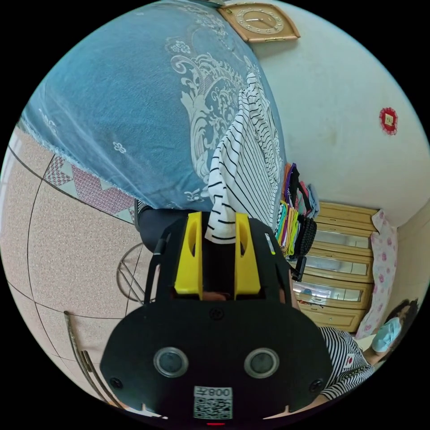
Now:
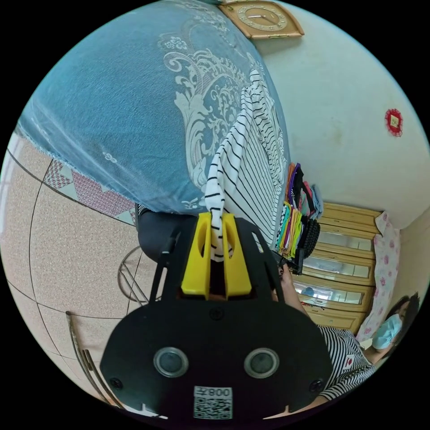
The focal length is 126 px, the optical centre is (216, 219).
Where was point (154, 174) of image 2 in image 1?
[161, 163]
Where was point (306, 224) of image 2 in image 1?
[303, 223]
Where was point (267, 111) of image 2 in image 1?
[263, 112]
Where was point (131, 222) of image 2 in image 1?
[130, 220]
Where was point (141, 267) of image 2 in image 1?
[140, 266]
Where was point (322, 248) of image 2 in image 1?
[319, 246]
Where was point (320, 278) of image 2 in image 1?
[318, 277]
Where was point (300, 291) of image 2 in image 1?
[299, 290]
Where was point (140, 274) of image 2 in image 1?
[139, 273]
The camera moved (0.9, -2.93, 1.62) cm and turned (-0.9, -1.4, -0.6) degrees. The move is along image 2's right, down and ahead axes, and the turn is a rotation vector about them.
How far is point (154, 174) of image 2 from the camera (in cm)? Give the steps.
In image 1: (161, 163)
Lens distortion: too large to triangulate
Depth: about 18.4 cm
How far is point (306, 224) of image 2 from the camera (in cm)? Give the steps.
In image 1: (303, 223)
Lens distortion: too large to triangulate
Depth: about 147.6 cm
